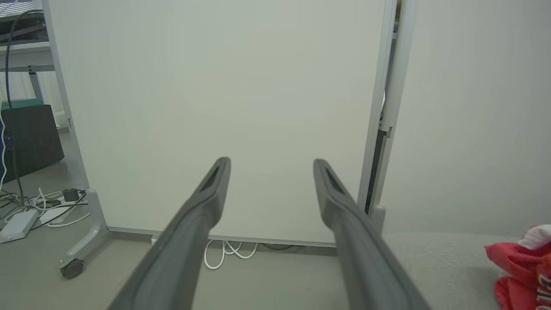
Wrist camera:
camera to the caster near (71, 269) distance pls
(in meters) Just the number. 0.663
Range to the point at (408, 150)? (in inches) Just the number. 24.4
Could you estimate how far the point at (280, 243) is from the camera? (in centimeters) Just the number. 77.0
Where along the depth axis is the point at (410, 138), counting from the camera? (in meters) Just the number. 0.608
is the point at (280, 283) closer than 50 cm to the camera no
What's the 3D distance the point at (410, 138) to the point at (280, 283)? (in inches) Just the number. 23.9
